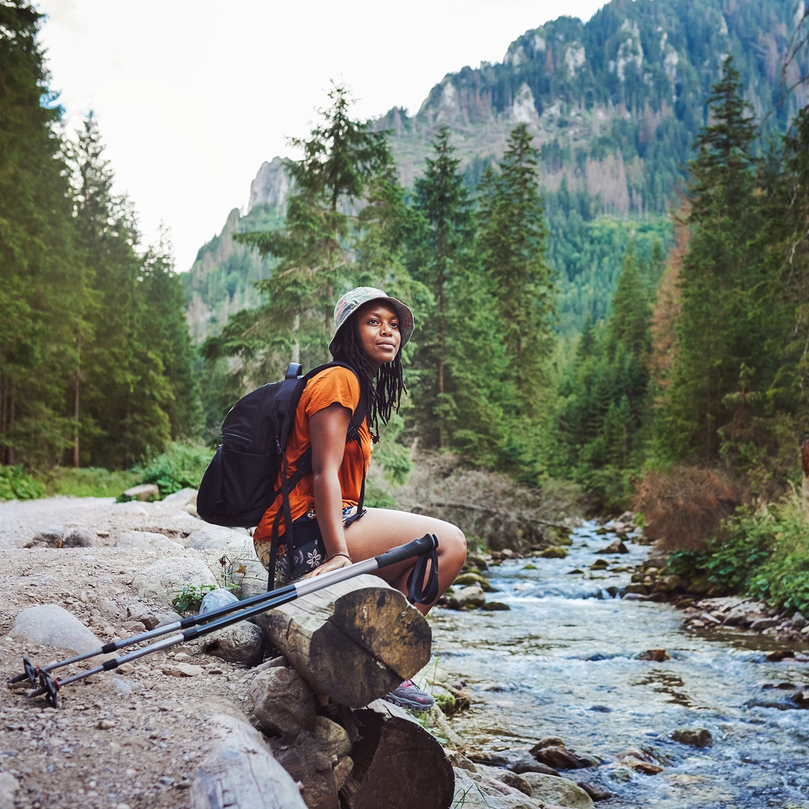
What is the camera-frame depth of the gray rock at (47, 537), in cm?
667.6
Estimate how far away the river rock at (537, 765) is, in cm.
534.0
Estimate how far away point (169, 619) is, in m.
4.105
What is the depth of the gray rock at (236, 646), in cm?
363.9
